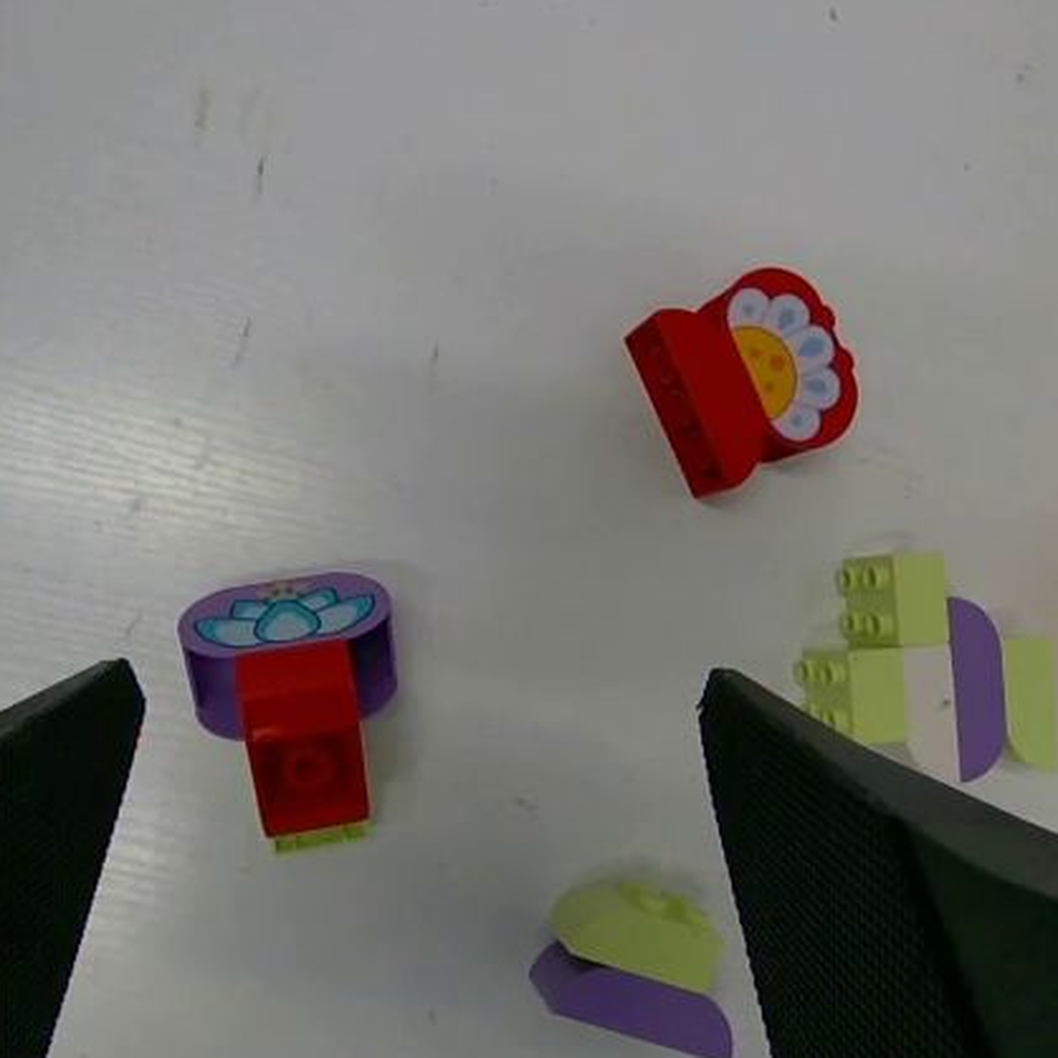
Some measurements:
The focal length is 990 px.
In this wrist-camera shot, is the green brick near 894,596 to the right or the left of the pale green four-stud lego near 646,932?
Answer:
right
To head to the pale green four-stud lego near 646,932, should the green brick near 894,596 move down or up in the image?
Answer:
down
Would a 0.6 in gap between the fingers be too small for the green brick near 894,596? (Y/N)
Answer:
Y
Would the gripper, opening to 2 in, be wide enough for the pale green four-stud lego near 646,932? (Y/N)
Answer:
Y
